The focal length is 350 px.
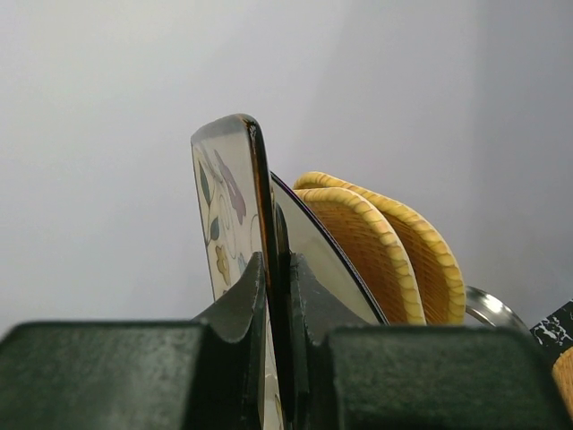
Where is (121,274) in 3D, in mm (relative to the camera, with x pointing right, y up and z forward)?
(-226, -76, 471)

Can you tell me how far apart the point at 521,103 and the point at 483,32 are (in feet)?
0.43

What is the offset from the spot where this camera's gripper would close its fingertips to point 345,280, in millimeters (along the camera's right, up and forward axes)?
(36, -17, 56)

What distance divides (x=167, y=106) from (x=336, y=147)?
23.6cm

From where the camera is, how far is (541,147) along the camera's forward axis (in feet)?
1.94

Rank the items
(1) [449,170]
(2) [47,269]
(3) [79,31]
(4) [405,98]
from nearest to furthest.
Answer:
(3) [79,31] < (2) [47,269] < (4) [405,98] < (1) [449,170]

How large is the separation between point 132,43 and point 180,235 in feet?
0.81

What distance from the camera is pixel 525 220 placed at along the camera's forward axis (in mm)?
614

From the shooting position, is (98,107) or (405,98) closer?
(98,107)

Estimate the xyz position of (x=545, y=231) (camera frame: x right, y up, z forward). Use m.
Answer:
(0.471, -0.024, 0.630)

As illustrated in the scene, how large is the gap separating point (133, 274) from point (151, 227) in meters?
0.07

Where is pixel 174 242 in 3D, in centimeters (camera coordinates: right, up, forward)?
(-15.6, -3.3, 47.9)

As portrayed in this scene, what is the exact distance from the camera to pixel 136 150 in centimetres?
44.6

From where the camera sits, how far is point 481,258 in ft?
1.99

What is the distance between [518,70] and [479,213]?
23.6 centimetres

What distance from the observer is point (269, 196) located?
0.12 m

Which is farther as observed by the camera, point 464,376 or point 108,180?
point 108,180

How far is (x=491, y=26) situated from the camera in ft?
1.73

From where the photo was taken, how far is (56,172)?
16.89 inches

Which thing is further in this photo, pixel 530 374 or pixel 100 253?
pixel 100 253

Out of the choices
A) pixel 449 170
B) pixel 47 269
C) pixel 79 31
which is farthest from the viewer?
pixel 449 170

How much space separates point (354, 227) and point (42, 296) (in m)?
0.43

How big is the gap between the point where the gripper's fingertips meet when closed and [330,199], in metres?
0.11

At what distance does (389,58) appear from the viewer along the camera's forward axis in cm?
50.2

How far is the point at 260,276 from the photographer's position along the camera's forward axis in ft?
0.38

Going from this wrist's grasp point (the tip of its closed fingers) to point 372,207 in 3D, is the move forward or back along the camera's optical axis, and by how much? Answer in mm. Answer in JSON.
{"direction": "forward", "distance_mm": 67}

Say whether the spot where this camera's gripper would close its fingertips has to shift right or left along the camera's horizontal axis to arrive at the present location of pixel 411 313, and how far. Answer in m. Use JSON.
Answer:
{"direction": "right", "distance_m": 0.075}
